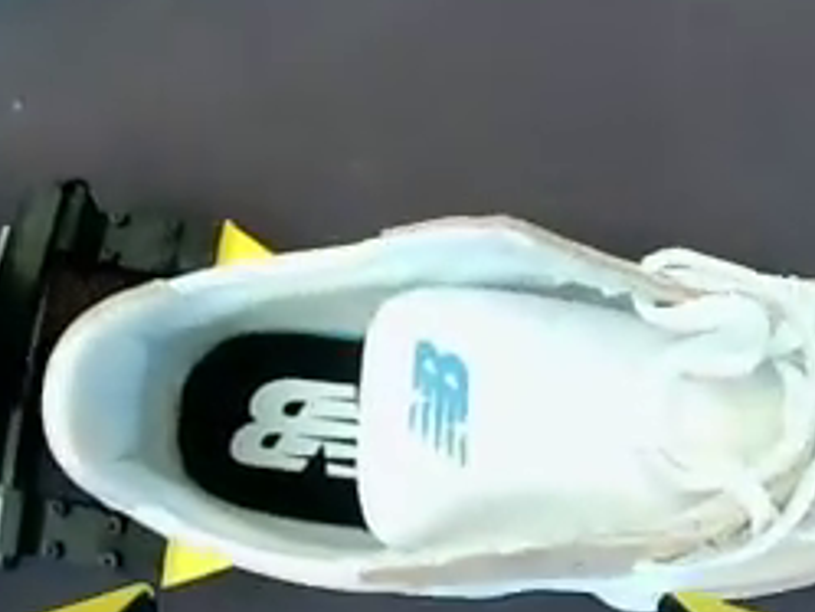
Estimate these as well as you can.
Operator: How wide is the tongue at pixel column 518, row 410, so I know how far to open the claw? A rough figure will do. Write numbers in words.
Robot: fifty-six millimetres
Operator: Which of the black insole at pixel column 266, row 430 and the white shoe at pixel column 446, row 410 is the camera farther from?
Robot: the black insole
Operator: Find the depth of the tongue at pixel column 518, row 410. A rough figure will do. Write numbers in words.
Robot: one hundred fifty-four millimetres
